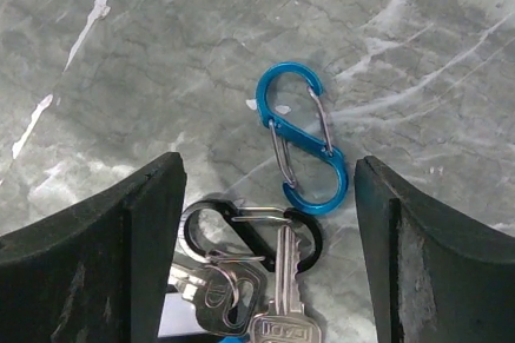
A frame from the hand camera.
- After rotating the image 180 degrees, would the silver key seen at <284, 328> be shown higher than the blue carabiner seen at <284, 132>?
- Yes
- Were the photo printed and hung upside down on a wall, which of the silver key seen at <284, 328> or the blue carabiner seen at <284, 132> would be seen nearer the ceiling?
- The silver key
